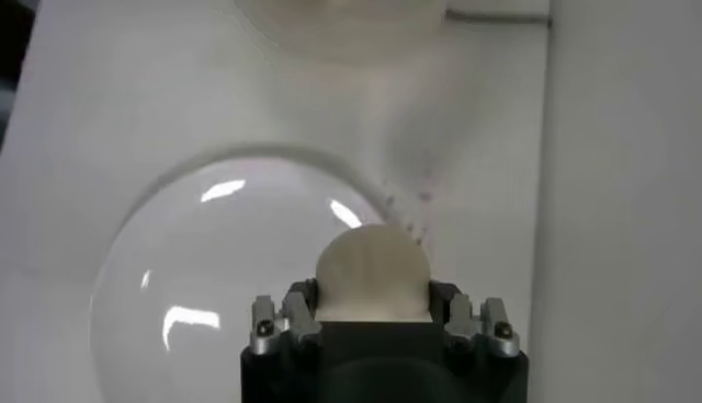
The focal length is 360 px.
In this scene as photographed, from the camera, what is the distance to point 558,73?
0.459 m

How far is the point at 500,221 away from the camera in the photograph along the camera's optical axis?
1.419ft

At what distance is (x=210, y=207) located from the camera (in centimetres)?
36.7

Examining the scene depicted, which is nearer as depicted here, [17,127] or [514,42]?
[17,127]

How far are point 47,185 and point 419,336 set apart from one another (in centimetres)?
39.0

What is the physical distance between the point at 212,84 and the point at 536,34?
407 mm

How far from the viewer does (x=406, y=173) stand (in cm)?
41.9

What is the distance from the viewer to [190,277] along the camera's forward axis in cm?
36.2

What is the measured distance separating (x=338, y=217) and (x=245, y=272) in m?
0.111

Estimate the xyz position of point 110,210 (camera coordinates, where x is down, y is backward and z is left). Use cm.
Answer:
(0.5, -36.0, 24.5)

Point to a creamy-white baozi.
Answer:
[371,274]

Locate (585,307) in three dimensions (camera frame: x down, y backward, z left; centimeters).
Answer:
(10.7, -38.2, -24.3)

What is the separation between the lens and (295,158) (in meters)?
0.380

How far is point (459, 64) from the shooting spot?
1.455 feet

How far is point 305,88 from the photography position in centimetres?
40.7

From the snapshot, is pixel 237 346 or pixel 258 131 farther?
pixel 258 131

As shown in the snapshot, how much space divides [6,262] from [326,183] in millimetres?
311

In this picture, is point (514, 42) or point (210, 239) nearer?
point (210, 239)
